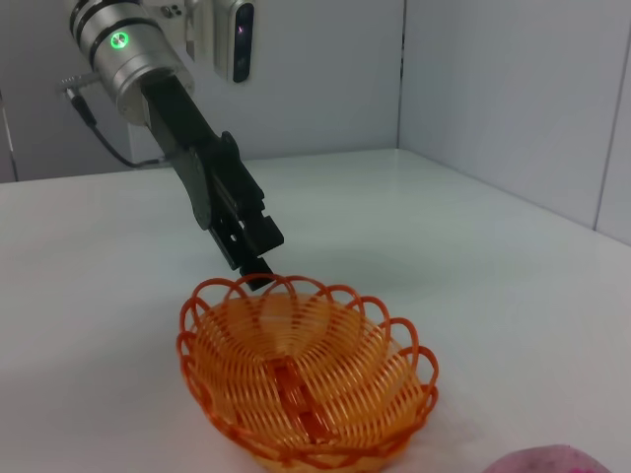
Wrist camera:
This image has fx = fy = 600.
Tell me: the point at column 532, row 304 or the point at column 353, row 116, which is nearer the camera?
the point at column 532, row 304
I need to know if the point at column 365, row 52 is closer than 43 centimetres to the camera.
no
I'd like the distance from the camera to the point at column 383, row 128.
around 89.0 centimetres
Verify: the point at column 350, row 223 has smaller depth from the camera than the point at column 117, row 302.
no
At what distance from the camera does the point at column 572, row 307 appear?
around 43.6 centimetres
